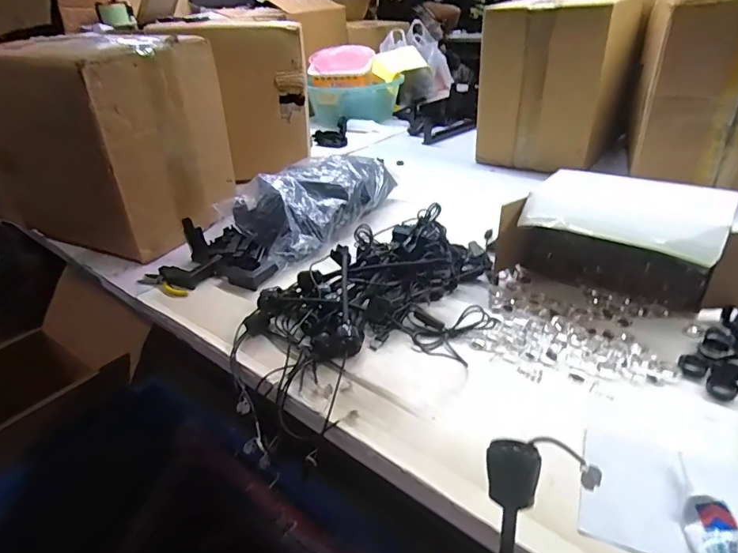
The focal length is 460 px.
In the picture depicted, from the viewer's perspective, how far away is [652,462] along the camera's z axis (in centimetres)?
42.8

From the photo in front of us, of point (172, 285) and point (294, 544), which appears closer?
point (172, 285)

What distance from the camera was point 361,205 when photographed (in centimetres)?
89.3

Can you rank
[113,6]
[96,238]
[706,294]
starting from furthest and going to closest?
[113,6]
[96,238]
[706,294]

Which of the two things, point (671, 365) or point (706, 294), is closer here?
point (671, 365)

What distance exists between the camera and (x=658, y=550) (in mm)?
370

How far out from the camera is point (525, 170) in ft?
3.731

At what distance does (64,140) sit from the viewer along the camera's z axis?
103.7 centimetres

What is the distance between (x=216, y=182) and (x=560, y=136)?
0.756 m

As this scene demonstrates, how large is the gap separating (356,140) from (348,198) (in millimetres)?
643

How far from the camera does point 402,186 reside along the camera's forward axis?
1.105m

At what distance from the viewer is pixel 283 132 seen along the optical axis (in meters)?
1.121

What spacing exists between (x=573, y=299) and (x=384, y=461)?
368mm

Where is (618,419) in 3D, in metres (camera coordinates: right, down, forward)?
(0.254, 0.147, 0.476)

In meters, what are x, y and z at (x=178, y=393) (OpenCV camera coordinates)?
(-0.379, 0.233, 0.911)

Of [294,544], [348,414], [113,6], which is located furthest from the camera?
[113,6]

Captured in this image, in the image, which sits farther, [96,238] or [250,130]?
[96,238]

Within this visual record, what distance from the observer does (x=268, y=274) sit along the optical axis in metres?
0.768

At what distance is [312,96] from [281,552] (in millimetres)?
1337

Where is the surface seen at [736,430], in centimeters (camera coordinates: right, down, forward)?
(35.6, 14.9, 45.5)

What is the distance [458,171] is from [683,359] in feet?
2.492

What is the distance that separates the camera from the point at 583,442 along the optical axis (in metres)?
0.460

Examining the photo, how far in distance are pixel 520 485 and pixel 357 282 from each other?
416 mm
